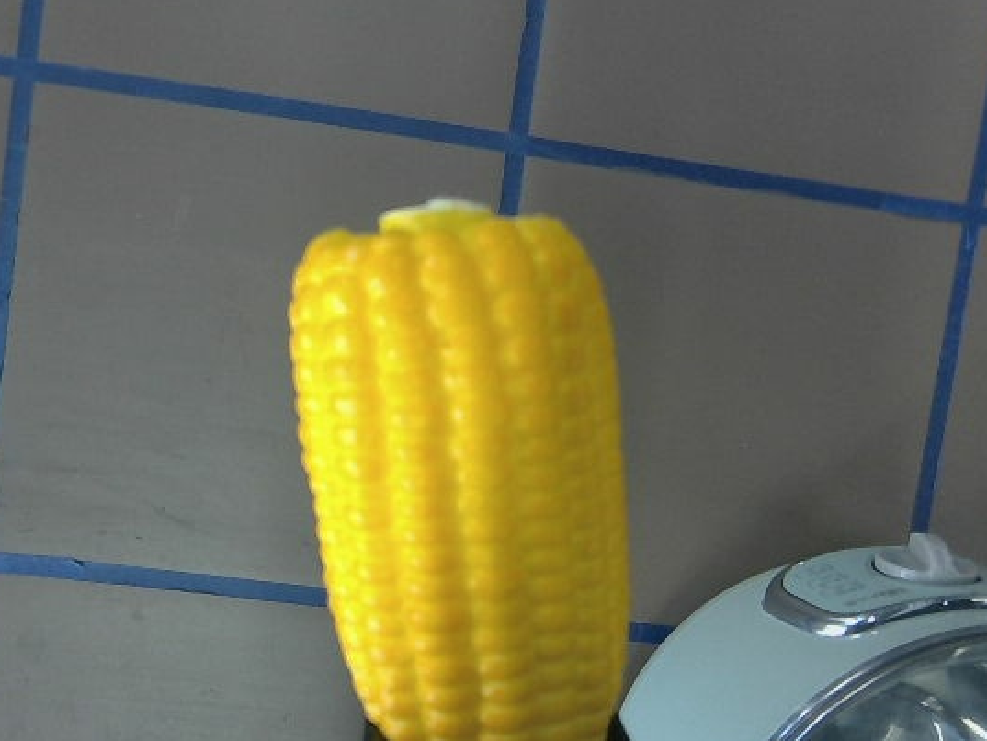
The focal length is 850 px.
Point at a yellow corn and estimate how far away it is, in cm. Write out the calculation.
Pixel: (462, 545)
Opposite edges: (320, 556), (627, 528)
Size in pixels = √((627 − 320)² + (556 − 528)²) = 308 px
Physical size ≈ 4.6 cm
Depth = focal length × physical size ÷ size in pixels = 850 × 4.6 ÷ 308 = 12.7 cm
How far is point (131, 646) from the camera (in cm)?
42.6
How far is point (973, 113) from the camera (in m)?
0.44
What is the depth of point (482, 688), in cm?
12.1
